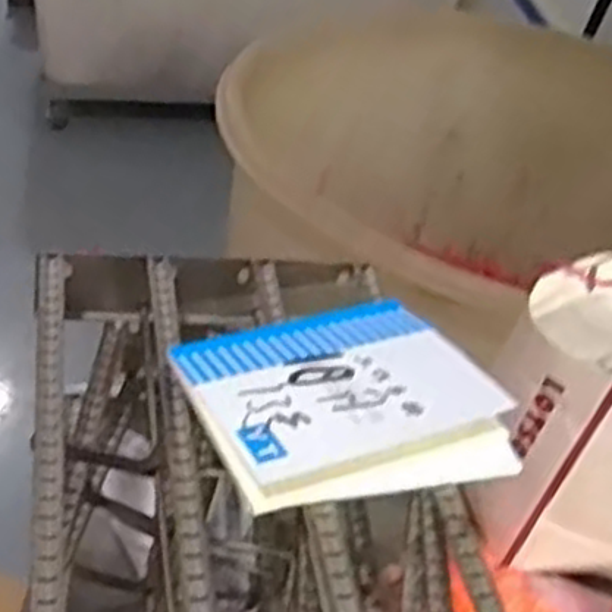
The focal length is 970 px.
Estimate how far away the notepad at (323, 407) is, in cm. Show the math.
Edges: (206, 433), (502, 389)
Real size ≈ 17.9 cm
Size in pixels = √((502 − 206)² + (433 − 389)²) = 299 px
Distance from the camera = focal length × real size / size in pixels = 970 × 17.9 / 299 = 58.1 cm
